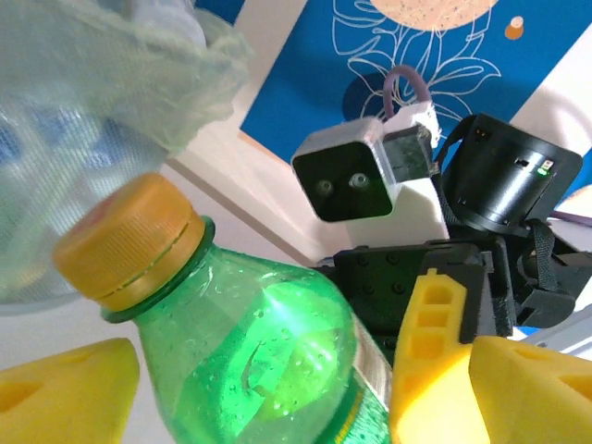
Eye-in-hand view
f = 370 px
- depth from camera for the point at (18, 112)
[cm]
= 22.9
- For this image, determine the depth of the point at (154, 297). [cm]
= 7.6
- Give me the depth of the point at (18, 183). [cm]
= 26.0
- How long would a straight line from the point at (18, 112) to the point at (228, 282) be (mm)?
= 233
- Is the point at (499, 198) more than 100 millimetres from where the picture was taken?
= yes
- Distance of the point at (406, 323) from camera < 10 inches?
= yes
